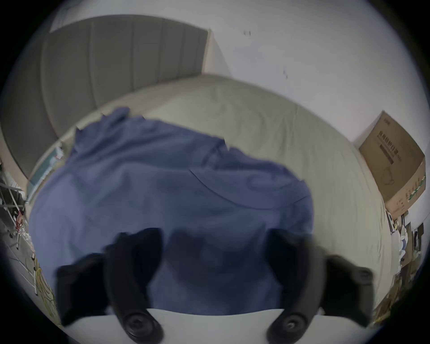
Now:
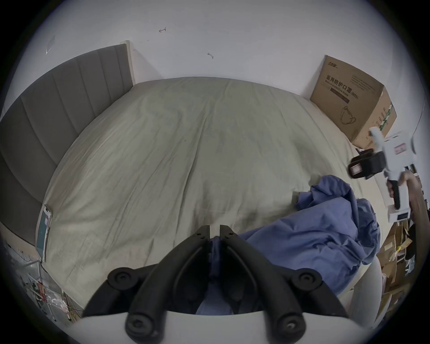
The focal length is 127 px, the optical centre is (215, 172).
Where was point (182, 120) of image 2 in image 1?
[265, 124]
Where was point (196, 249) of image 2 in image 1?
on the gripper
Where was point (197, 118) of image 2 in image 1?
[280, 129]
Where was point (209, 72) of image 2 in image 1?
[279, 90]
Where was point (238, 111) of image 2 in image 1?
[313, 139]
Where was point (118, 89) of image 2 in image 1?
[187, 69]
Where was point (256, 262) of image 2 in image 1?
on the gripper
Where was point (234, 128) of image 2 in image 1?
[313, 154]
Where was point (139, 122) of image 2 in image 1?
[216, 105]
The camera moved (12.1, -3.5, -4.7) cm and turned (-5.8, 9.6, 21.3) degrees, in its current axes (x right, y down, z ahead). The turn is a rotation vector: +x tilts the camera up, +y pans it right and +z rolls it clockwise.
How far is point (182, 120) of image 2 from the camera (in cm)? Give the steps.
Same point in image 1: (265, 124)
Lens distortion: too large to triangulate
Depth by eye ≈ 35.4 cm
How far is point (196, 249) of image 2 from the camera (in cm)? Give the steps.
Same point in image 1: it moves with the camera, so can't triangulate
Depth by eye ≈ 7.2 cm
